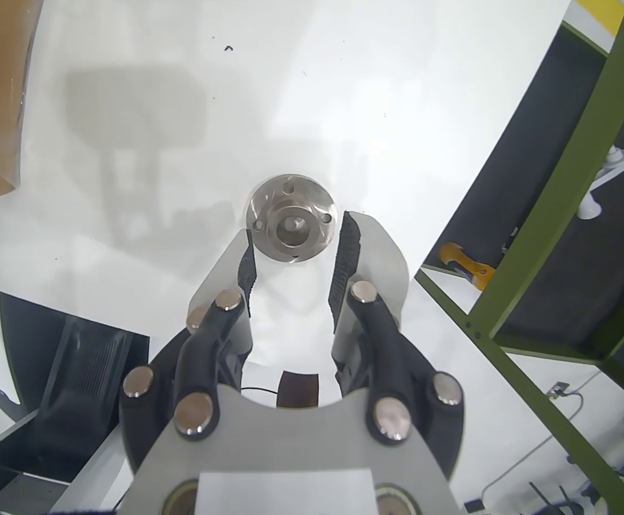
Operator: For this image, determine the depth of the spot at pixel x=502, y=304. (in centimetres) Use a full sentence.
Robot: The spot at pixel x=502, y=304 appears at a camera distance of 43.6 centimetres.
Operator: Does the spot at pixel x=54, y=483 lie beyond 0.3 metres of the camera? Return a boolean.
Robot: true
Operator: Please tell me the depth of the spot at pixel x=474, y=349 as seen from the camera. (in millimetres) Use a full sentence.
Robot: Along the camera's viewing axis, the spot at pixel x=474, y=349 is 1210 millimetres out.
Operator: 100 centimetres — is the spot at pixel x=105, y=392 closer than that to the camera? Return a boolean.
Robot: true
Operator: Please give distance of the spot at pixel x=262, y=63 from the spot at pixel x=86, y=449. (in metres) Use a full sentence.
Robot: A string stretched from the spot at pixel x=262, y=63 to the spot at pixel x=86, y=449 would measure 0.849 metres.
